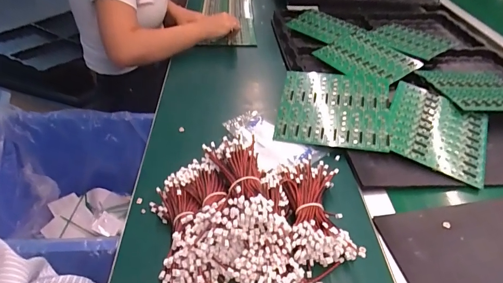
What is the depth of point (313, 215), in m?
0.467
